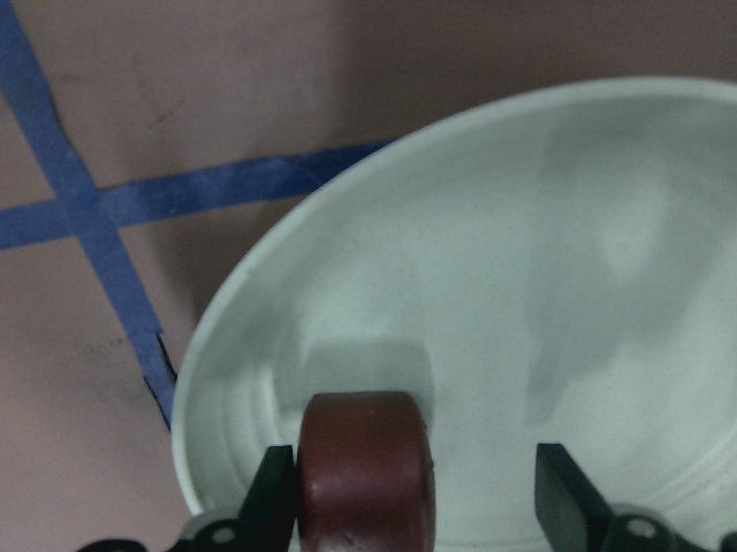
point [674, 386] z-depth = 16.5 centimetres
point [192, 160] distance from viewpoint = 12.2 centimetres
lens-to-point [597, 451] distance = 18.0 centimetres
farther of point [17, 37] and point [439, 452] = Point [439, 452]
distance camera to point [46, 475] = 17.4 centimetres
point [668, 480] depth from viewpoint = 18.9 centimetres
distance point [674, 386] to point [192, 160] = 15.4 centimetres
